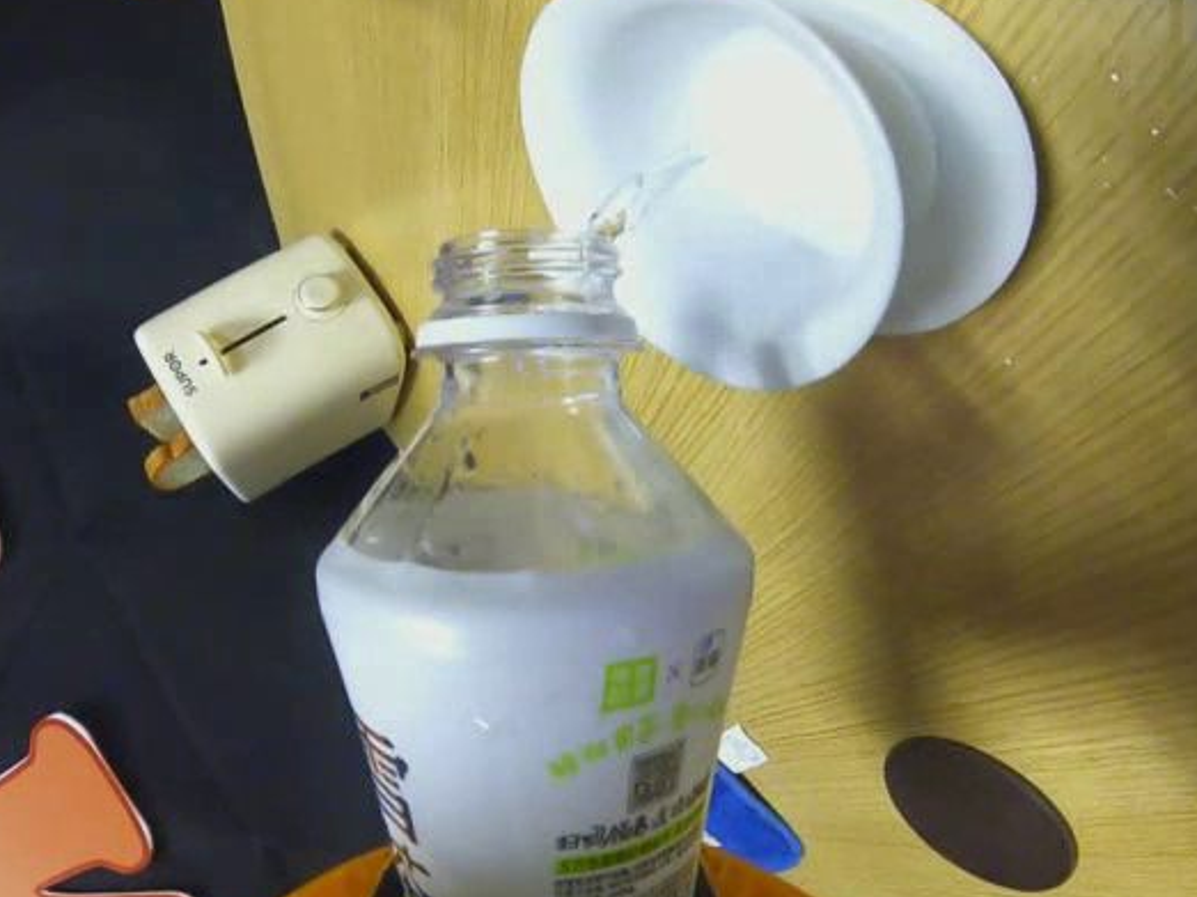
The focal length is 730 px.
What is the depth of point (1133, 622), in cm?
15.3
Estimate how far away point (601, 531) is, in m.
0.083
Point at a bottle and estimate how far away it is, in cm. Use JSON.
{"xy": [537, 567], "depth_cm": 8.0}
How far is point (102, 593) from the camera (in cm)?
54.3
